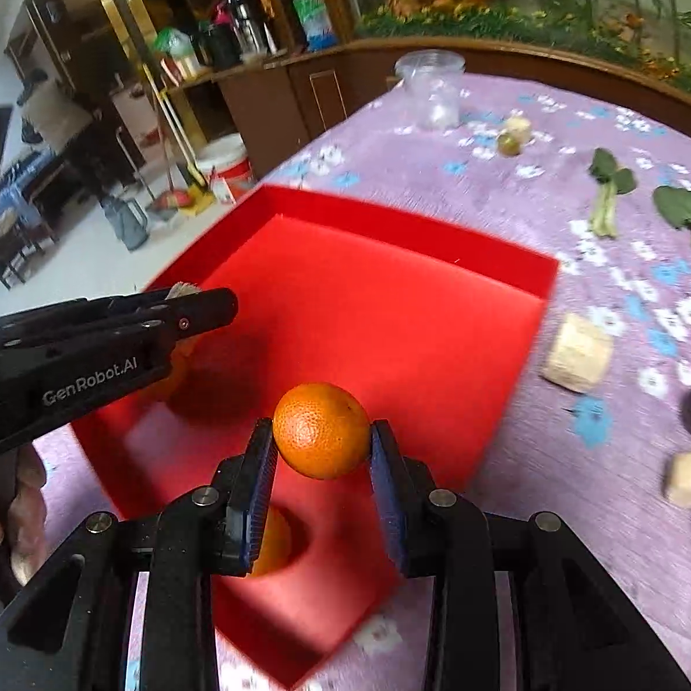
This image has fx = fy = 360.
Question: The table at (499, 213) or the tangerine, which one's closer? Answer in a sentence.
Answer: For the tangerine versus the table, closer to the camera is the tangerine.

Question: Tell me if the tangerine is wider than 1.7 inches. Return a boolean.
Answer: false

Question: What depth would a depth sensor at the camera report for the loose cane chunk? Answer in a sentence.
Answer: The camera is separated from the loose cane chunk by 5 inches.

